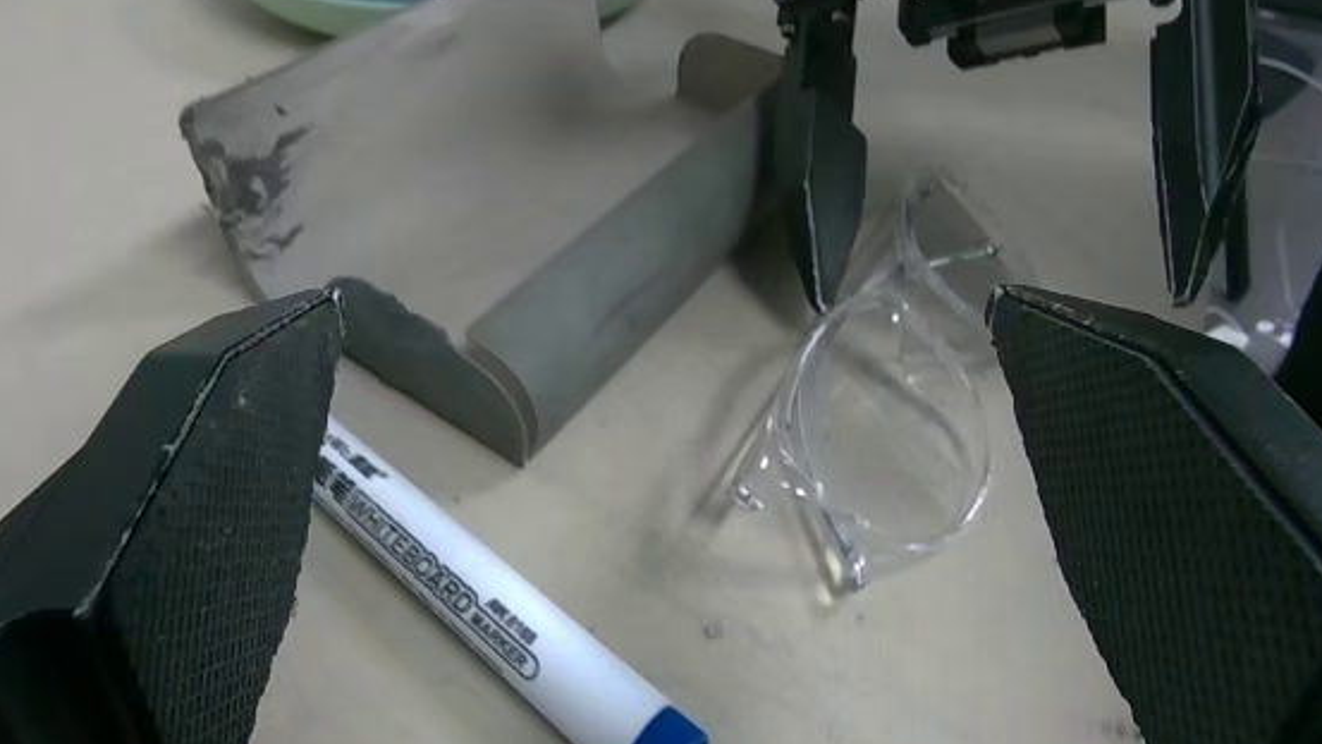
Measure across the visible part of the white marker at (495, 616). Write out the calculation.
Real span ≈ 1.2 cm
Edge pixels: (470, 645), (527, 581)
Span in pixels = √((527 - 470)² + (645 - 581)²) = 86 px
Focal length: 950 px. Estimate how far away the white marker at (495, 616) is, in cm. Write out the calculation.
Depth = focal length × real span / span in pixels = 950 × 1.2 / 86 = 13.3 cm
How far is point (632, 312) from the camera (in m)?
0.19
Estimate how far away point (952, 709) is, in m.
0.14
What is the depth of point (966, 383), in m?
0.20
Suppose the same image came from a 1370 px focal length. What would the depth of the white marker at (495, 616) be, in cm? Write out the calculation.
Depth = focal length × real span / span in pixels = 1370 × 1.2 / 86 = 19.1 cm
